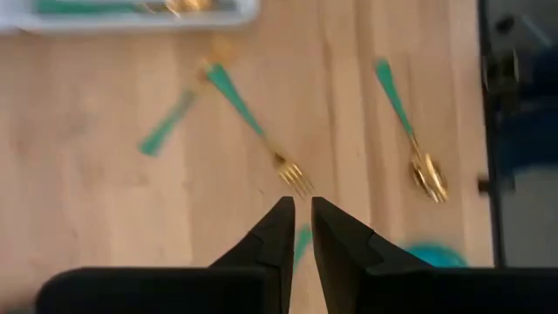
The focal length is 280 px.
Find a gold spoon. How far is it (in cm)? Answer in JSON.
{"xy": [429, 179], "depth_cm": 38.6}
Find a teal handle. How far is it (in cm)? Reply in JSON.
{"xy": [218, 75], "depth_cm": 35.1}
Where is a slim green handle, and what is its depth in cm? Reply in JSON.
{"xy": [150, 145], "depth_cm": 34.2}
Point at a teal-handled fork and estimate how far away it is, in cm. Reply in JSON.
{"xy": [289, 171], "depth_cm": 36.6}
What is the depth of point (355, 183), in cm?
38.1
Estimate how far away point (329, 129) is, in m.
0.375
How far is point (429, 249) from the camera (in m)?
0.398
